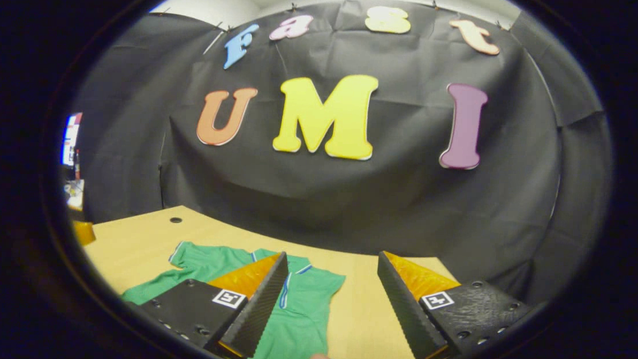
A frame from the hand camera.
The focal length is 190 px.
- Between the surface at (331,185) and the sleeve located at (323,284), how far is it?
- Close to 0.333 m.
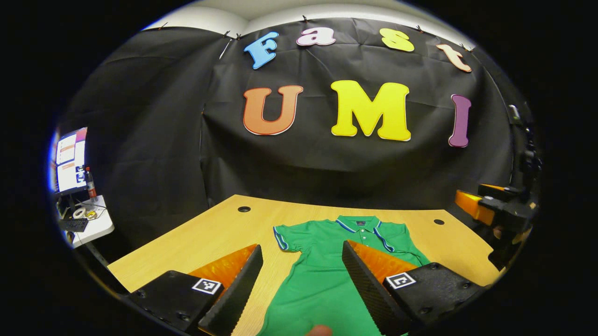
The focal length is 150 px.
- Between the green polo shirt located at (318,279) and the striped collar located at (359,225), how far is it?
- Close to 0.267 m.
